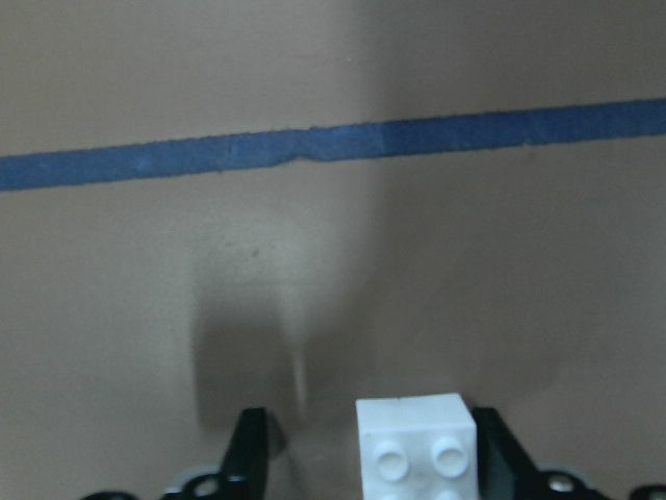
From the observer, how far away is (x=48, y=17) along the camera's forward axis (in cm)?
13.6

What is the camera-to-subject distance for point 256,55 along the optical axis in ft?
0.45

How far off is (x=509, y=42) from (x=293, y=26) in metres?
0.06

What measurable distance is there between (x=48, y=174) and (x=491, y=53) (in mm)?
134

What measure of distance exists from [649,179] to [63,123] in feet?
0.57

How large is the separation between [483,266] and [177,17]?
0.12 meters

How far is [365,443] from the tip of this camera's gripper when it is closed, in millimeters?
26

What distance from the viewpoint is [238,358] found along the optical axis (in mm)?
152

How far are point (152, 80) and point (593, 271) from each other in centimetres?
14.3

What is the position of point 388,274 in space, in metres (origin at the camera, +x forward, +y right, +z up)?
(0.148, 0.016, -0.007)

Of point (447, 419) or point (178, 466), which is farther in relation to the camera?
point (178, 466)

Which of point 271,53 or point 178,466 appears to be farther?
point 178,466

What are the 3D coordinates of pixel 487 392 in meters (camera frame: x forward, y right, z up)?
(0.153, 0.048, -0.044)

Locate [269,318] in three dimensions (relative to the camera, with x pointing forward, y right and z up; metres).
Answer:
(0.150, -0.021, -0.021)

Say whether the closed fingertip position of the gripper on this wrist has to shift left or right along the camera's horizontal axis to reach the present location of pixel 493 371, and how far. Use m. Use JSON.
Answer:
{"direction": "right", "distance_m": 0.037}

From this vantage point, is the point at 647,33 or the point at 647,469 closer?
the point at 647,33

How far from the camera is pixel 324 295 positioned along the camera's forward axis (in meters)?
0.15

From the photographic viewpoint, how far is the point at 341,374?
0.15m

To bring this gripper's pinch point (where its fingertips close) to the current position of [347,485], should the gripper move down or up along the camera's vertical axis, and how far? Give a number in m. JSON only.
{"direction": "down", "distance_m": 0.019}

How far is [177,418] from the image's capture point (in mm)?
155

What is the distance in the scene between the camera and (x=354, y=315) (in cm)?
15.0

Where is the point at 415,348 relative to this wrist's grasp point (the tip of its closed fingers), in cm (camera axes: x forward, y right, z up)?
(-0.9, 1.3, 2.7)

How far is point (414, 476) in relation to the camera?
0.14 metres

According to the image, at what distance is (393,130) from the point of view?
140mm

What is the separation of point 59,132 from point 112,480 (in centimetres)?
11.2
